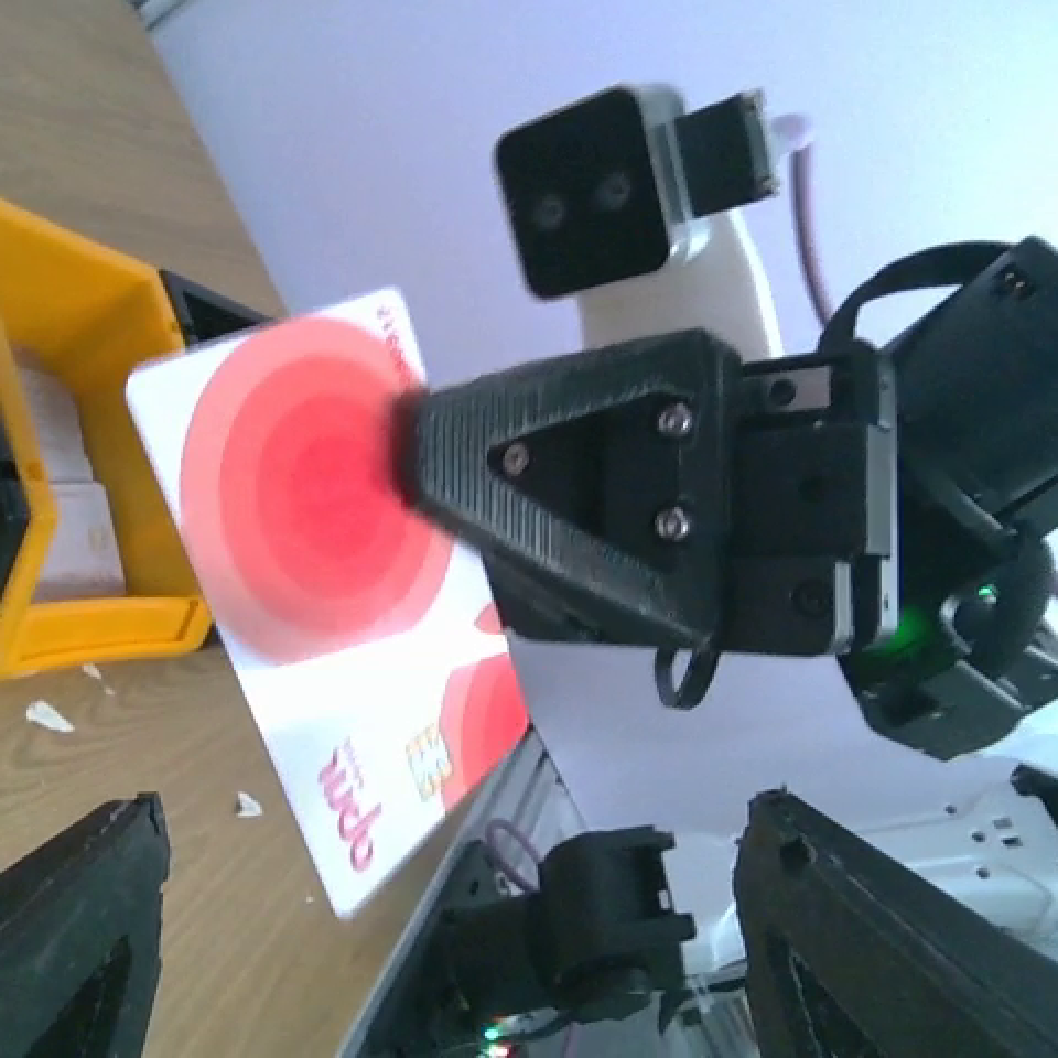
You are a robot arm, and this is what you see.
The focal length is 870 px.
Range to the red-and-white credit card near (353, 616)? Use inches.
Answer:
Roughly 5.2 in
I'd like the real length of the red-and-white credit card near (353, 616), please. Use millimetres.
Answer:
Roughly 86 mm
